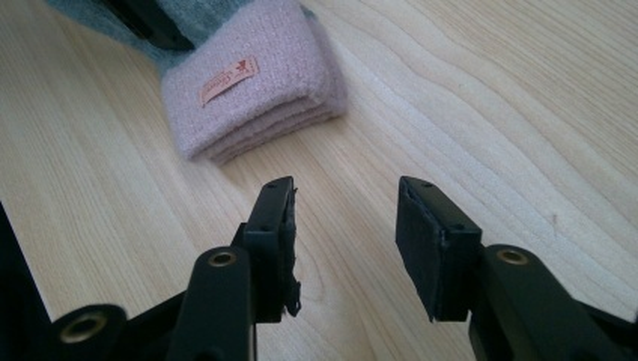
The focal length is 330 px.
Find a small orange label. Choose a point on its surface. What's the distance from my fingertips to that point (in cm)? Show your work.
Where the fingertips would meet: pixel (344, 199), depth ≈ 11.2 cm
Small orange label: pixel (243, 69), depth ≈ 15.9 cm
Forward = object depth - fingertip depth = 15.9 - 11.2 = 4.7 cm
Right of the fingertips ≈ -4.5 cm
Down from the fingertips ≈ -6.0 cm
Distance = √(forward² + right² + down²) = √(4.7² + (-4.5)² + (-6.0)²) = 8.9 cm
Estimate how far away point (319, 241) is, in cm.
15.4
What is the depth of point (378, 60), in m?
0.176
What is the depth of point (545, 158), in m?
0.149
